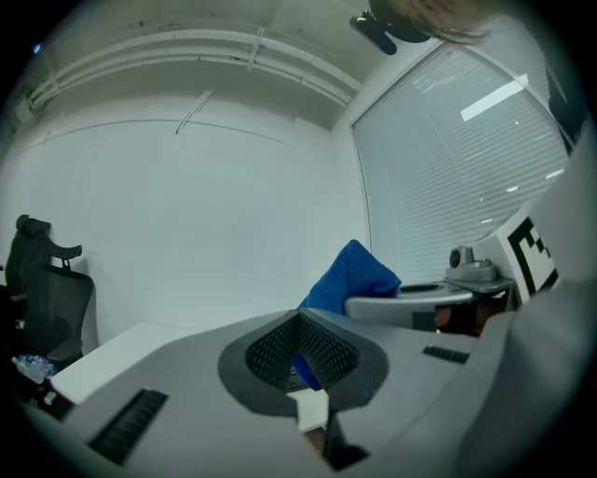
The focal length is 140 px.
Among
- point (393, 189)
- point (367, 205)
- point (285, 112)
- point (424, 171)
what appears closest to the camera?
point (424, 171)

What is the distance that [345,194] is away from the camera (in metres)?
1.015

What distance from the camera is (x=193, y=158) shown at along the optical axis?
2.130ft

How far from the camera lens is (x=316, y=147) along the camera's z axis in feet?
3.740

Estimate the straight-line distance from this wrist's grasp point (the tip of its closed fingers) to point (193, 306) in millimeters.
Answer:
711

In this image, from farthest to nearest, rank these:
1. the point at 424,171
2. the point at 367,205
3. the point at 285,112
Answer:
the point at 285,112
the point at 367,205
the point at 424,171

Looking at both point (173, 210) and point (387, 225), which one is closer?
point (173, 210)

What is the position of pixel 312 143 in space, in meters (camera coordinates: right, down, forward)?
(0.104, -0.867, 1.123)

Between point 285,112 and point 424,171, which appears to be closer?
point 424,171

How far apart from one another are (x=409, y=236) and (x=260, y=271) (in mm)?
792

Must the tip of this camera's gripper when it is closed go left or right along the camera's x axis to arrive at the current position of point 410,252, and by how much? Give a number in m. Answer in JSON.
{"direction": "right", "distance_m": 0.536}

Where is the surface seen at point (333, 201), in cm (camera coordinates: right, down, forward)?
(26.2, -30.4, 108.2)

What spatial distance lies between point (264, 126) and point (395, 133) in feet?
3.138

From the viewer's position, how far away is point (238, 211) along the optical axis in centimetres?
73.3

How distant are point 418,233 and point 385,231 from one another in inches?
7.36

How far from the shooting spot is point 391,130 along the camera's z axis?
2.234ft

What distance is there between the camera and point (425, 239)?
52.9 cm

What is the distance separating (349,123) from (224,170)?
1.116m

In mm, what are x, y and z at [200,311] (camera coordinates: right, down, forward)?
(-474, 341, 540)

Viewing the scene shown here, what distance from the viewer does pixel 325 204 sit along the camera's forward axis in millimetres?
1034

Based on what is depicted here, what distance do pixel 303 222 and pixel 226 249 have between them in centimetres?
49.7

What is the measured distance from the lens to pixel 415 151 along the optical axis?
0.563 metres

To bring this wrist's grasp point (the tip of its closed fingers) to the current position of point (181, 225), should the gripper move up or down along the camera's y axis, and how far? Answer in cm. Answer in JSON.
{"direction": "up", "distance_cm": 12.3}

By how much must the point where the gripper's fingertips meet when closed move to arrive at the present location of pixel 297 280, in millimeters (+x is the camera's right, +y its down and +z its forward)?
(-28, 191, 704)

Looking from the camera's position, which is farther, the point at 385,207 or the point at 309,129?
the point at 309,129

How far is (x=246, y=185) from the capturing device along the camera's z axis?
784 mm

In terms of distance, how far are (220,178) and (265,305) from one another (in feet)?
2.485
